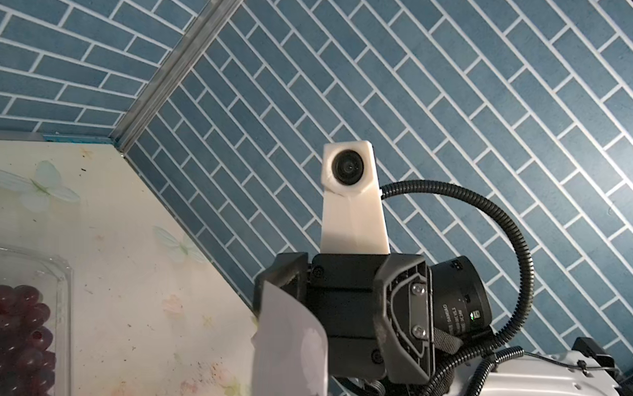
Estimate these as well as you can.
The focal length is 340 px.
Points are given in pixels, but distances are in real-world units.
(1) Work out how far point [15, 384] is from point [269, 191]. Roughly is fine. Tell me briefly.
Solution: Straight-line distance, point [15, 384] to point [269, 191]: 0.49m.
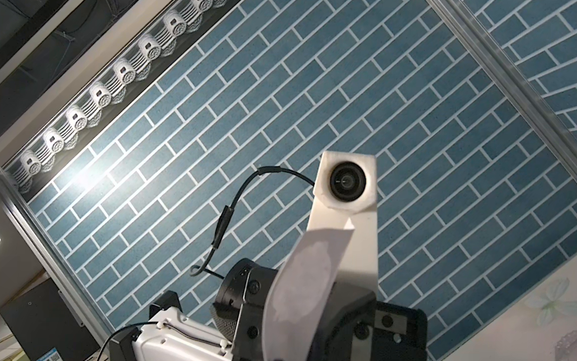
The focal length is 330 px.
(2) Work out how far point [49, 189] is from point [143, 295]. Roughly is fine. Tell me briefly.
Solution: Straight-line distance, point [49, 189] to point [143, 295]: 0.33m.
